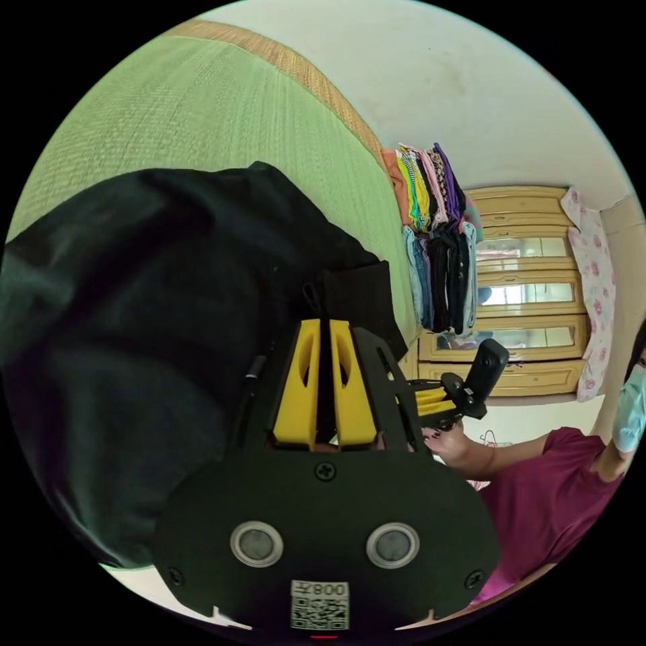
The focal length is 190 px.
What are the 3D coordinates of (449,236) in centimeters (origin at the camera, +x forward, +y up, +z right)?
(91.8, 56.0, 74.2)

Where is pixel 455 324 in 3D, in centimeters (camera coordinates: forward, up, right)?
(105.0, 3.4, 82.8)

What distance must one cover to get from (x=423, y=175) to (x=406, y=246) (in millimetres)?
553

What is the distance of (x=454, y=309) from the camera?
1018mm

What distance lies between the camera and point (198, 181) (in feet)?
0.473

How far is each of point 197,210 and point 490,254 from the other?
2788 millimetres

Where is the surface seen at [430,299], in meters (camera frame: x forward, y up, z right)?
(1.106, 0.193, 0.668)

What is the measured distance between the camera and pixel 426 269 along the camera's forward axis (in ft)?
3.410

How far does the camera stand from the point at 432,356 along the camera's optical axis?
8.730 feet

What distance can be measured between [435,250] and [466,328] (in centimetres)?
53.1

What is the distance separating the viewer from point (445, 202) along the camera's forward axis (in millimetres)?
930

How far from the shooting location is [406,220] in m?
1.102

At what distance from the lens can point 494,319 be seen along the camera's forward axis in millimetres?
1925

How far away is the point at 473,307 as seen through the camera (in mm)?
959

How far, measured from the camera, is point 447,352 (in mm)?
2512
